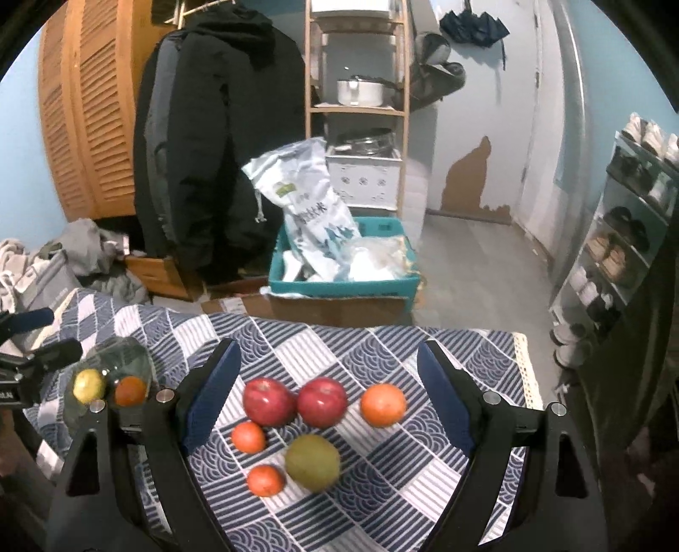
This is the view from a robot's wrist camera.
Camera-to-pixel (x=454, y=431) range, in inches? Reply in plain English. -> The z-distance from the camera to pixel (x=454, y=431) is 2.7 inches.
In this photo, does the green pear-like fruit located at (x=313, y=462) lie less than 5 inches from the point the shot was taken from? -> no
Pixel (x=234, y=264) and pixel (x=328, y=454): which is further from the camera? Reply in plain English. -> Of pixel (x=234, y=264) and pixel (x=328, y=454), the one sitting further away is pixel (x=234, y=264).
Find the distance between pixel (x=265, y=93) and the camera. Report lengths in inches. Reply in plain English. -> Pixel (x=265, y=93) lies at roughly 22.6 inches from the camera.
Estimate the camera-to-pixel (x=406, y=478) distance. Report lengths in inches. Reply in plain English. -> The range from the camera to pixel (x=406, y=478) is 10.1 inches.
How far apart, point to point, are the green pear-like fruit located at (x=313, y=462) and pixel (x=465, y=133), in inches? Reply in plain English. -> The distance of the green pear-like fruit located at (x=313, y=462) from pixel (x=465, y=133) is about 65.4 inches.
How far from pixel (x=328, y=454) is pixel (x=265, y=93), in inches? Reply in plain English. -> The real-world distance between pixel (x=265, y=93) and pixel (x=328, y=454) is approximately 31.2 inches.
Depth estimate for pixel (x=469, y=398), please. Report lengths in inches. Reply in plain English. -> The camera sees pixel (x=469, y=398) at a depth of 2.8 inches.
